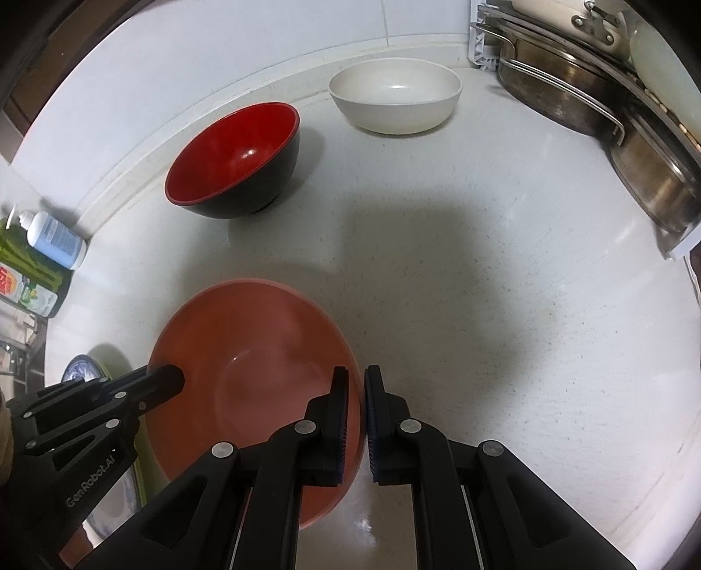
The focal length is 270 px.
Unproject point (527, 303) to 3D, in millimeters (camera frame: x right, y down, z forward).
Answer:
(110, 2, 144)

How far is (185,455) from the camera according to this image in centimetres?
10.6

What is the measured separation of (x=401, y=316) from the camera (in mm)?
155

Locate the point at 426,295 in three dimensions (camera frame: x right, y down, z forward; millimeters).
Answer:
(45, -3, 157)

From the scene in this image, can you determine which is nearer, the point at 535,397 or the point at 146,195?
the point at 535,397

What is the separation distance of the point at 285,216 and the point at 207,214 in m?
0.061

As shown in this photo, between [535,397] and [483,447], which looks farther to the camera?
[535,397]

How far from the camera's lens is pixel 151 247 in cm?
22.7

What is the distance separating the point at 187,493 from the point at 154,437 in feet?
0.278

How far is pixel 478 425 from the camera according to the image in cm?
12.5

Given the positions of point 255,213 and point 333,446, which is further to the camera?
point 255,213

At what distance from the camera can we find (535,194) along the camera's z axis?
17.0cm

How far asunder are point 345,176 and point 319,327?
14.4 centimetres

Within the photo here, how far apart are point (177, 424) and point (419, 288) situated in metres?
0.162

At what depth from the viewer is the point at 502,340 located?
139mm

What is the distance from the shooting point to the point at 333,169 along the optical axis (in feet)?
0.694

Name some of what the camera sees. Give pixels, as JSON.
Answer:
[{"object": "white pump bottle", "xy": [53, 237]}, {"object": "green dish-soap bottle", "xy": [26, 290]}]

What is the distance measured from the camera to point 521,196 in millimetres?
171
